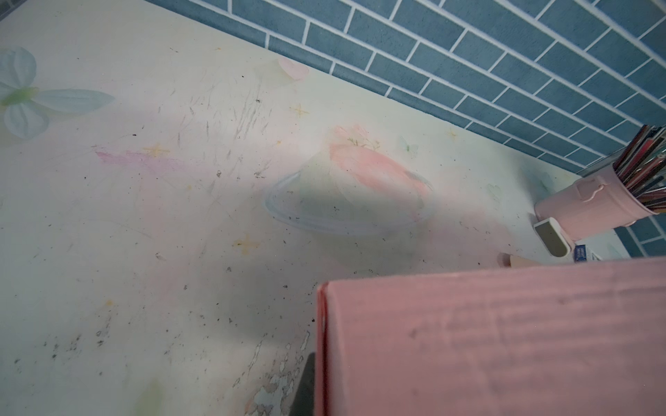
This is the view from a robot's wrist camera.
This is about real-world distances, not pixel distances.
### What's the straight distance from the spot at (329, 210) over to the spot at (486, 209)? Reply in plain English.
The actual distance between the spot at (329, 210) and the spot at (486, 209) is close to 308 millimetres.

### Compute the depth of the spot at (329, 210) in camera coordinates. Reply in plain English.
The spot at (329, 210) sits 297 millimetres from the camera.

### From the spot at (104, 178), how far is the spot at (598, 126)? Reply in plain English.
A string stretched from the spot at (104, 178) to the spot at (598, 126) would measure 924 millimetres.

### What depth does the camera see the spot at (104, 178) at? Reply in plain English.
The spot at (104, 178) sits 223 millimetres from the camera.

